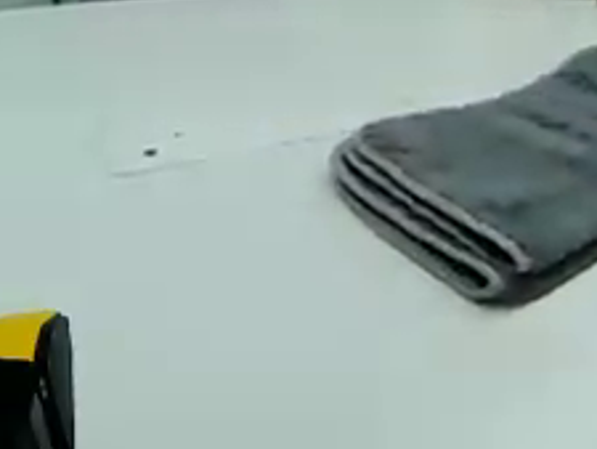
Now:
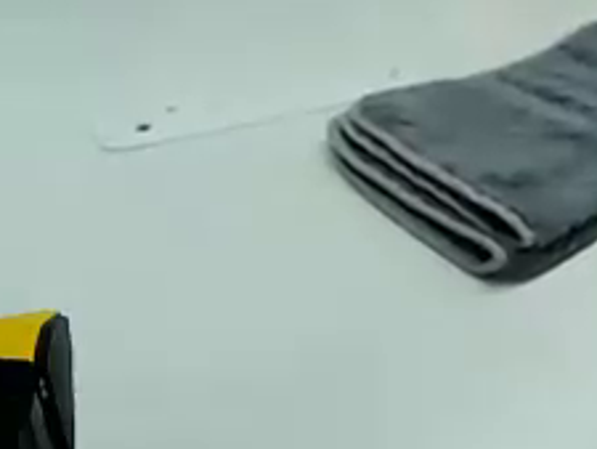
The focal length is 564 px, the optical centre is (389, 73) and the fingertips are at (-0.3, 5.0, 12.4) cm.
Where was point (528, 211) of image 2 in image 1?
[524, 237]
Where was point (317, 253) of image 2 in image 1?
[318, 279]
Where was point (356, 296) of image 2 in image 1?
[357, 320]
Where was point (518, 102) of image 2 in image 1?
[516, 128]
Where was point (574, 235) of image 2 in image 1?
[570, 260]
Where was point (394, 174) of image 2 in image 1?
[393, 200]
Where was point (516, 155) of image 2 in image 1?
[512, 182]
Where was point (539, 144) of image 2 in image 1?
[536, 171]
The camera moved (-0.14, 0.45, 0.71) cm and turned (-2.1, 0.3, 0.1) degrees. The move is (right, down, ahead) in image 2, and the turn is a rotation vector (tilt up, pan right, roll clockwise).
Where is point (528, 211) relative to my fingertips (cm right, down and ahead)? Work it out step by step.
In image 1: (524, 237)
Lens distortion: small
With the camera's turn undone = (524, 237) rotated by (2.1, -0.3, -0.1) degrees = (520, 214)
Parallax in x = 520 - 528 = -8 px, too small to triangulate
Estimated depth: about 25.8 cm
Right of the camera: about 6.6 cm
Down from the camera: about 6.6 cm
From the fingertips = (right, down, depth) - fingertips = (6.6, 6.6, 25.8) - (-0.3, 5.0, 12.4) = (6.9, 1.6, 13.4) cm
Between the fingers? no
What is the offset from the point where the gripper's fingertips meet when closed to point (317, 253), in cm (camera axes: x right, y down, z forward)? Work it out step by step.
In image 1: (318, 279)
Lens distortion: small
With the camera's turn undone = (318, 279) rotated by (2.1, -0.3, -0.1) degrees = (316, 256)
Parallax in y = 256 - 253 = 3 px, too small to triangulate
Estimated depth: about 24.4 cm
Right of the camera: about -3.3 cm
Down from the camera: about 8.1 cm
From the fingertips = (right, down, depth) - fingertips = (-3.3, 8.1, 24.4) - (-0.3, 5.0, 12.4) = (-3.0, 3.1, 12.0) cm
Between the fingers? no
